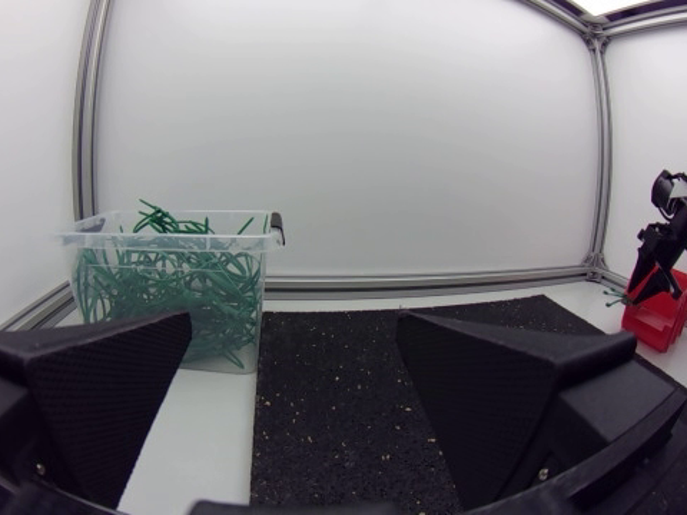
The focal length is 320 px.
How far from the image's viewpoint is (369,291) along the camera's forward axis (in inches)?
25.22

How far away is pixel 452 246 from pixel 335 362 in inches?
16.94

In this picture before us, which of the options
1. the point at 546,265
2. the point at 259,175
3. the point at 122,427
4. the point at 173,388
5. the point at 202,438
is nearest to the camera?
the point at 122,427

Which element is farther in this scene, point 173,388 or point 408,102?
point 408,102

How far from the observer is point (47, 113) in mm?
335

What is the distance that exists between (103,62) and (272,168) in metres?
0.436

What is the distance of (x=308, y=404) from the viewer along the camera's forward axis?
1.017 ft

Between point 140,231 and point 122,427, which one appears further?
point 140,231

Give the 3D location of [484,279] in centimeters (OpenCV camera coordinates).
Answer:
(32.4, 5.4, 69.5)

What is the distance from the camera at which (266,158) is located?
0.571 metres

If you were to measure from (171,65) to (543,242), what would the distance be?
3.201 ft

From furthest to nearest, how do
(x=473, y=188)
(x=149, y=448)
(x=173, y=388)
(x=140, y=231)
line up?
1. (x=473, y=188)
2. (x=140, y=231)
3. (x=173, y=388)
4. (x=149, y=448)

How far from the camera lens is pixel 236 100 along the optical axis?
1.731 ft

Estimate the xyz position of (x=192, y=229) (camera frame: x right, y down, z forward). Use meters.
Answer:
(-0.214, -0.038, 0.425)

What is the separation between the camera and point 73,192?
454 millimetres

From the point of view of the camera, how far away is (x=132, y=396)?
2.45 inches

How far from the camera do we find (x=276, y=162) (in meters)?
0.577

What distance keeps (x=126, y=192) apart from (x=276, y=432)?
0.536 metres

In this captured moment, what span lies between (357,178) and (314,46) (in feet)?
0.901

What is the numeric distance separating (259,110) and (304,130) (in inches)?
3.62

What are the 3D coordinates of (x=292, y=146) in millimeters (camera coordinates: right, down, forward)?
(-92, -207, 575)

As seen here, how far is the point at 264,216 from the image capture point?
46.8 centimetres

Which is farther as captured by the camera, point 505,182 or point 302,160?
point 505,182
